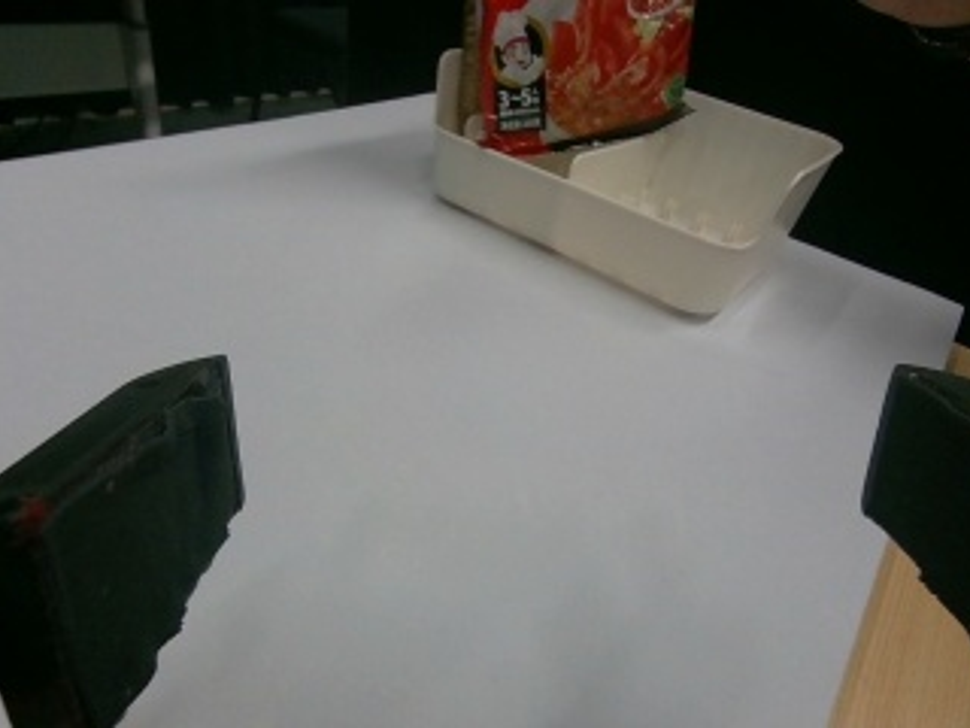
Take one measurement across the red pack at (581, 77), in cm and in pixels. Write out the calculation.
Physical span ≈ 13.8 cm
Edge pixels: (474, 77), (683, 77)
Span in pixels = 683 − 474 = 209 px
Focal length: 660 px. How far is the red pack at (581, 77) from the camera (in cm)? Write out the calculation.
Depth = focal length × physical span ÷ span in pixels = 660 × 13.8 ÷ 209 = 43.6 cm
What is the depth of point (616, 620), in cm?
21.5
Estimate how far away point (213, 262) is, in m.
0.345
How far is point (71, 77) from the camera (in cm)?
153.0
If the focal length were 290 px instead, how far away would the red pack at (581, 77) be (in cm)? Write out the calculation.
Depth = focal length × physical span ÷ span in pixels = 290 × 13.8 ÷ 209 = 19.1 cm
